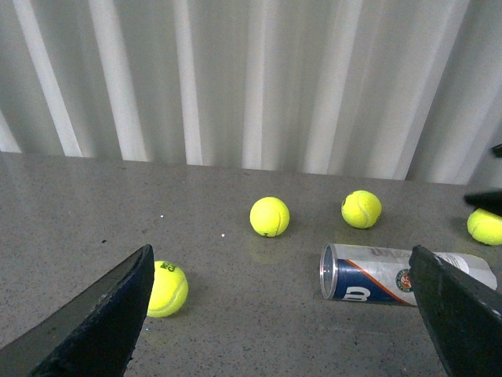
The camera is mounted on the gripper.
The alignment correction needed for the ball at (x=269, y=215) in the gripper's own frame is 0.9 inches right and 8.5 inches down.
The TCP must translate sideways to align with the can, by 5.0 inches right.
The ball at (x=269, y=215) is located 16.0 inches from the end effector's fingertips.
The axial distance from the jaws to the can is 8.2 inches.
